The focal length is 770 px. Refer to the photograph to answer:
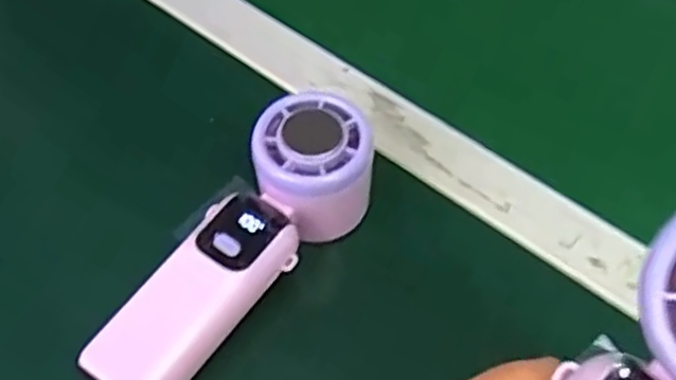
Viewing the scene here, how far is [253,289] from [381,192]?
10.3cm

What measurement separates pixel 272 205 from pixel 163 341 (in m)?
0.08

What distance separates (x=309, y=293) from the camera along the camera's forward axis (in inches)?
16.46

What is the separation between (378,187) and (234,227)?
0.10m

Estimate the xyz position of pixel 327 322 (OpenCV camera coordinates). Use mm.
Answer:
(-6, 73, 425)

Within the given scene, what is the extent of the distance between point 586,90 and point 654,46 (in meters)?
0.07

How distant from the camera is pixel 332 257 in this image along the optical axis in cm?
41.7

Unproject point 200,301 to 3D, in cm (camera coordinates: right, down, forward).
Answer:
(-5.9, 4.8, 32.9)

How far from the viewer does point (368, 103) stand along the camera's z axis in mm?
452

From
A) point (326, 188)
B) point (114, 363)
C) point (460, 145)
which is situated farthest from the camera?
point (460, 145)

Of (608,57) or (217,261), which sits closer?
(217,261)

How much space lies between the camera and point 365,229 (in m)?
0.42

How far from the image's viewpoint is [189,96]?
600 millimetres

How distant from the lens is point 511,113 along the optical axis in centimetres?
80.4

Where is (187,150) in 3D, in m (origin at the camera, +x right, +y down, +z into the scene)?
(-0.120, -0.031, 0.611)

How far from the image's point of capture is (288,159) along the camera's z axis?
354 mm

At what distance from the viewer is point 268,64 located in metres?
0.46

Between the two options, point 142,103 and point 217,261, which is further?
point 142,103

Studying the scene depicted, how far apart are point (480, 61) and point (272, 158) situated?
0.49 m

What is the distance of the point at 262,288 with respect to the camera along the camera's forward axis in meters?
0.34

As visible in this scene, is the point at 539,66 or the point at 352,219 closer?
the point at 352,219

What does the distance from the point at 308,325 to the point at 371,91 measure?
0.14m

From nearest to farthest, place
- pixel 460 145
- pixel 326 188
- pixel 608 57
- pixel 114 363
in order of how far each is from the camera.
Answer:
pixel 114 363 < pixel 326 188 < pixel 460 145 < pixel 608 57
